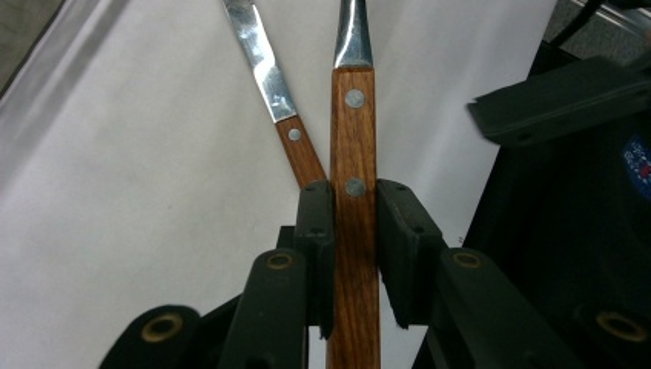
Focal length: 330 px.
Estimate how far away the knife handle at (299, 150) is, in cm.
16.5
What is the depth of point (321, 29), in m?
0.183
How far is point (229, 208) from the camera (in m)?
0.165
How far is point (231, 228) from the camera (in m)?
0.164
